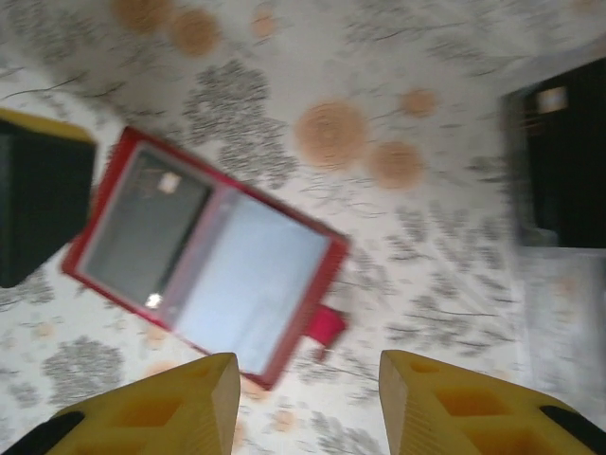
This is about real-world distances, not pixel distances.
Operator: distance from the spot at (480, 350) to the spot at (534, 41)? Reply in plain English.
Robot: Measured point to point, the spot at (480, 350) and the spot at (534, 41) are 18.0 cm apart.
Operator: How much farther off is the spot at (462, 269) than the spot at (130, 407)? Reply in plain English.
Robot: Behind the spot at (130, 407), at a greater camera distance, sits the spot at (462, 269), by 14.8 cm.
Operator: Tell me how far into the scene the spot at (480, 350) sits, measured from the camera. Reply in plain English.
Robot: From where the picture was taken, the spot at (480, 350) is about 21.7 cm away.
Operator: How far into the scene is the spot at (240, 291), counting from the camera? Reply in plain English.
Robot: Measured from the camera, the spot at (240, 291) is 22.6 cm away.
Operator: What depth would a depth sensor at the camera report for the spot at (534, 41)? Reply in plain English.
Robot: The range from the camera to the spot at (534, 41) is 20.7 cm.
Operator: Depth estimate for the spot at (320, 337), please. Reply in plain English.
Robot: In this image, the depth of the spot at (320, 337) is roughly 22.4 cm.
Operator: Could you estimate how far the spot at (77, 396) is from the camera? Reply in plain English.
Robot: The distance between the lens and the spot at (77, 396) is 24.6 cm.
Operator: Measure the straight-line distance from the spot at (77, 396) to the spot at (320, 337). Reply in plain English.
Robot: The direct distance between the spot at (77, 396) and the spot at (320, 337) works out to 17.1 cm.
